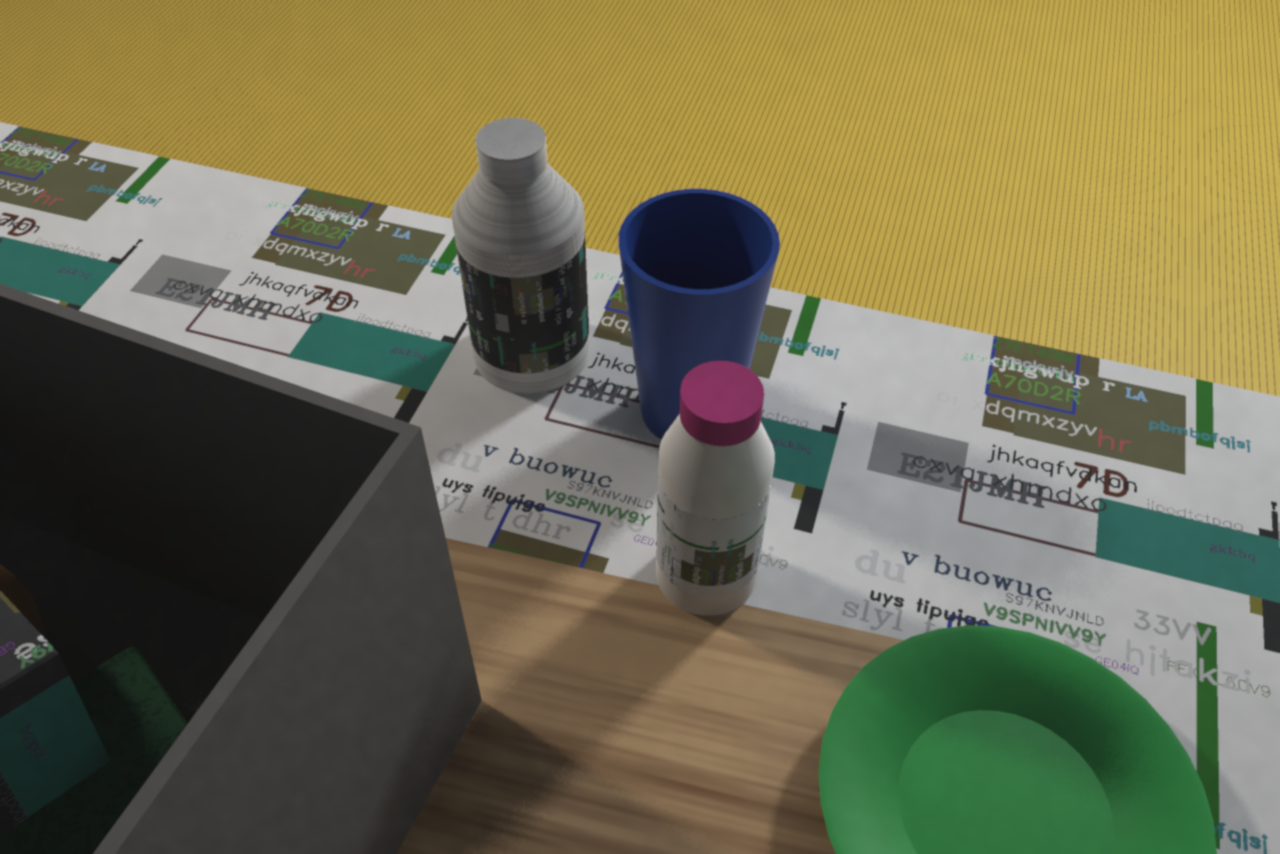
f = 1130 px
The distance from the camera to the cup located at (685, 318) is 0.465 m.
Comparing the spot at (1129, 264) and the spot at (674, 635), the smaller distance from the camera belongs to the spot at (674, 635).
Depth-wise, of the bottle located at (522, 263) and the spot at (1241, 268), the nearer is the bottle located at (522, 263).
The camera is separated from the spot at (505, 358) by 0.546 m.
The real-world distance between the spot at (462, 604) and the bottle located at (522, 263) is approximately 0.151 m.
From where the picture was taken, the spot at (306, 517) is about 0.387 m away.
